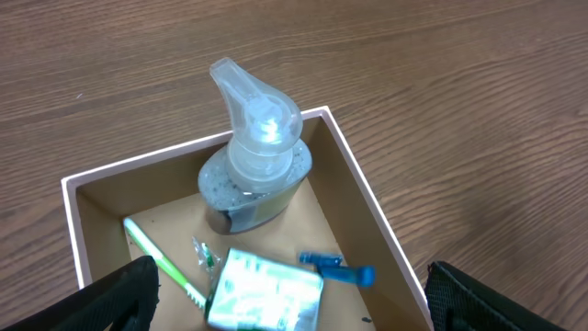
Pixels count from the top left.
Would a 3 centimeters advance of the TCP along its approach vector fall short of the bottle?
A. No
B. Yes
B
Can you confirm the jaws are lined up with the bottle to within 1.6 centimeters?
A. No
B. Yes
A
